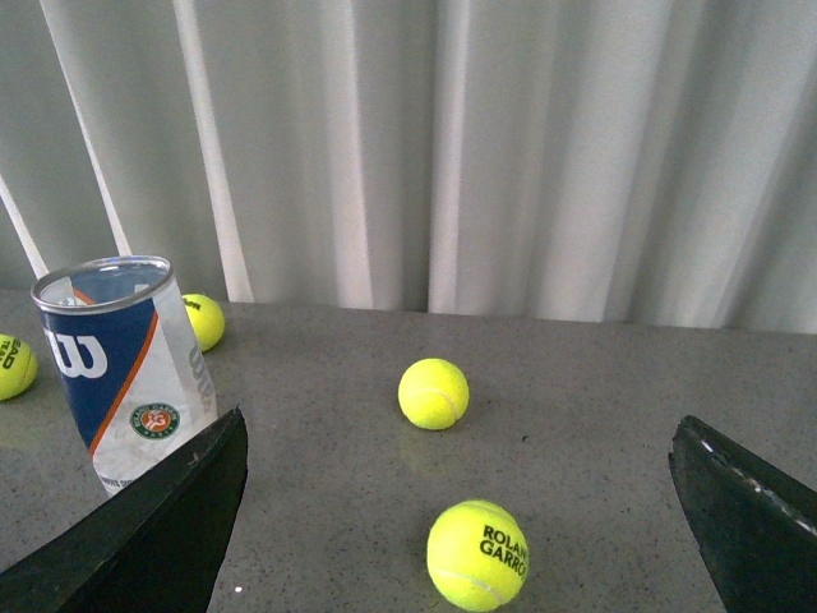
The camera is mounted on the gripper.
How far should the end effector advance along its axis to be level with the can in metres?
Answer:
0.165 m ahead.
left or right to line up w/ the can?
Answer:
Left, I think.
